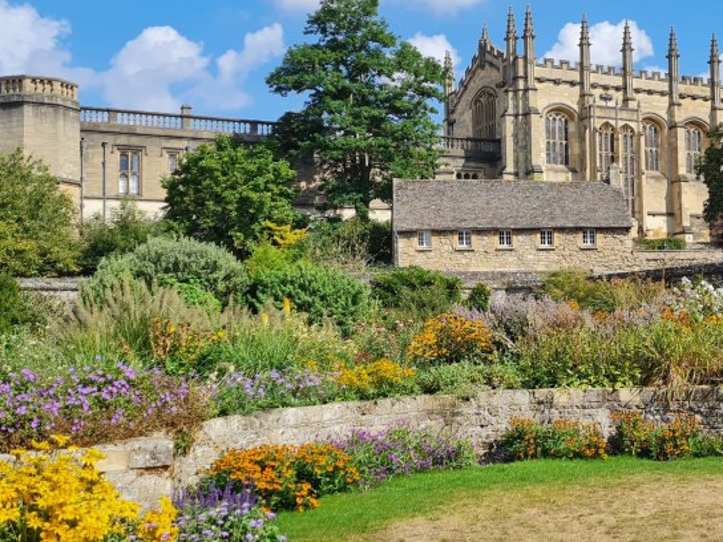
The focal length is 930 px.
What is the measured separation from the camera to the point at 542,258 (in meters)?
36.7

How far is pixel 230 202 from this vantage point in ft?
124

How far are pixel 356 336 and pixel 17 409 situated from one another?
25.4 ft

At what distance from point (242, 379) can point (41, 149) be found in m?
33.7

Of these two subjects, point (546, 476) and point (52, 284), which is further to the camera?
point (52, 284)

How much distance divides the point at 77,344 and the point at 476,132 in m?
54.8

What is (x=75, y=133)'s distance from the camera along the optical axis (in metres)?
43.2

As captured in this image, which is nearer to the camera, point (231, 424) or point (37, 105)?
point (231, 424)

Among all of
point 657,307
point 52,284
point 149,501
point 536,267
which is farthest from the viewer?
point 536,267

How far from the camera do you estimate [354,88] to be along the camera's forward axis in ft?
143

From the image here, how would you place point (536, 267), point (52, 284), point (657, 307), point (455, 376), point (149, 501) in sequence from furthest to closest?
1. point (536, 267)
2. point (52, 284)
3. point (657, 307)
4. point (455, 376)
5. point (149, 501)

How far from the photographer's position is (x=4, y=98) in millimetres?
41756

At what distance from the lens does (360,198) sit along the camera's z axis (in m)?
43.5

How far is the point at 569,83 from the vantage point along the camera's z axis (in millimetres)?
61260

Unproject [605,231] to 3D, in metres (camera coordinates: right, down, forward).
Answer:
(9.77, -1.57, 37.17)

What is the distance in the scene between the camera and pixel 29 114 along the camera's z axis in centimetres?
4175

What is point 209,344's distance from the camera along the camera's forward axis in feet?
41.7

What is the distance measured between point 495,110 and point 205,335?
5102 cm

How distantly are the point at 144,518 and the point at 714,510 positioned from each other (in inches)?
201

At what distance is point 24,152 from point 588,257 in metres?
24.8

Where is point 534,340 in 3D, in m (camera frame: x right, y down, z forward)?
(2.64, 1.06, 14.16)

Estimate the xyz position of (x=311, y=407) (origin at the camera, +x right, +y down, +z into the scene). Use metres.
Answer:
(-0.60, 1.64, 11.29)

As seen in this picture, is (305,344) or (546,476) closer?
(546,476)
